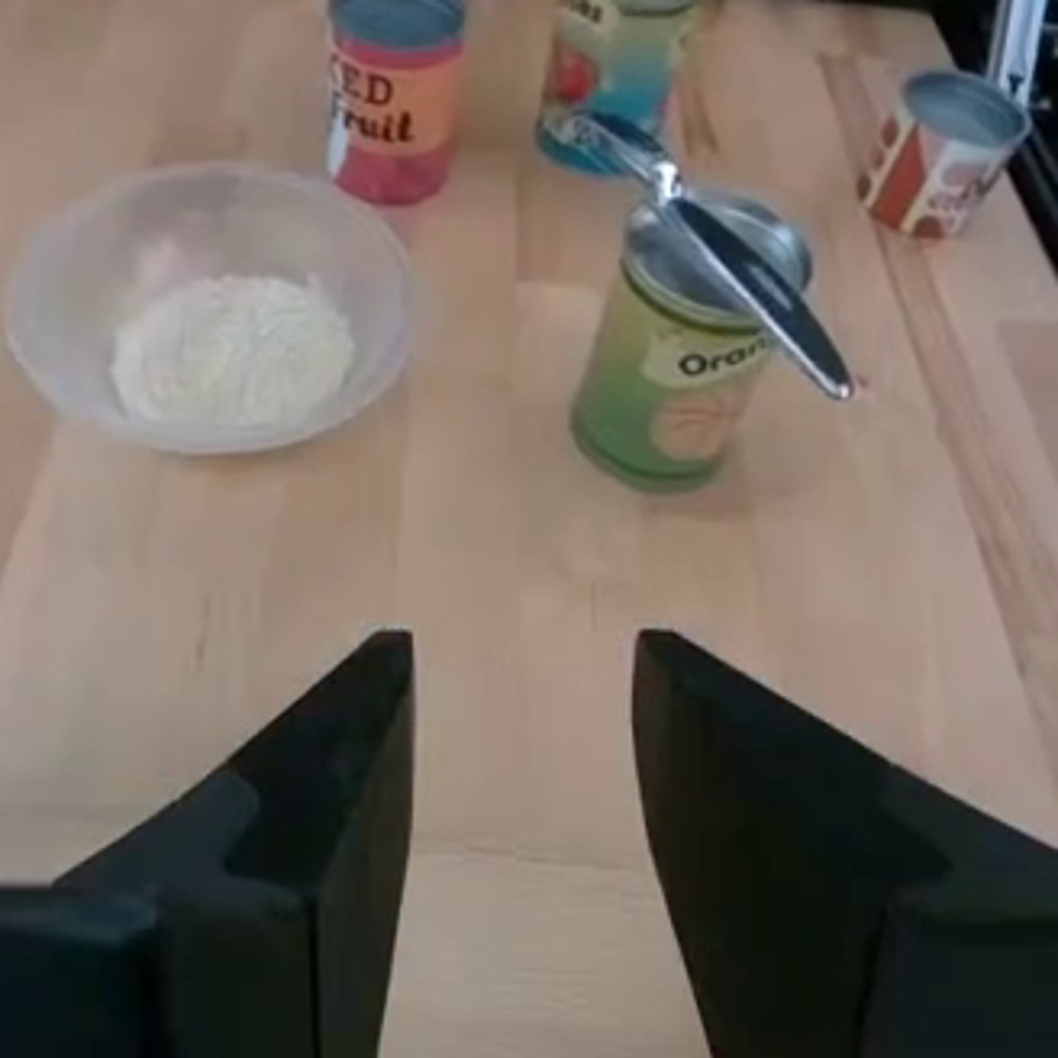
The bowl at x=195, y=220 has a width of 153 mm.
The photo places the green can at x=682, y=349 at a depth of 365 mm.
